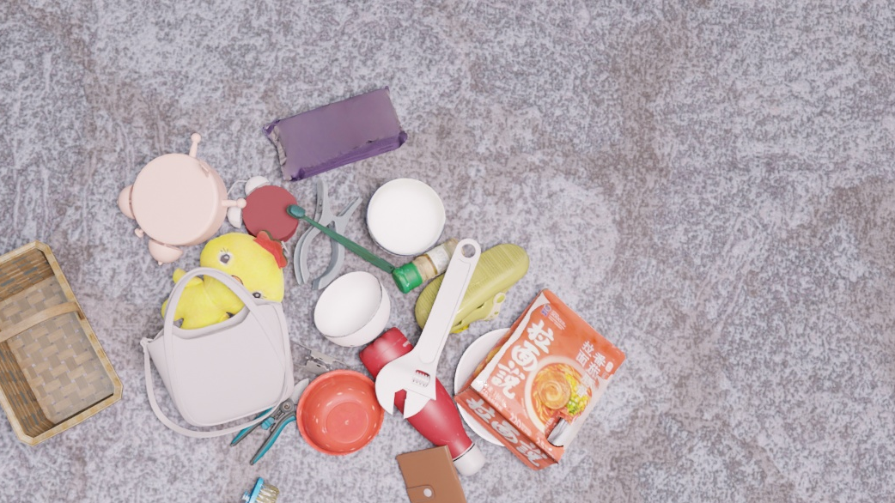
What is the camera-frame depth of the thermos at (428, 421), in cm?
114.1
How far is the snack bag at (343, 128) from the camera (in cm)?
119.5
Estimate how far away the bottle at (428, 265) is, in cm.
118.6
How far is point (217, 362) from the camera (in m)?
1.028
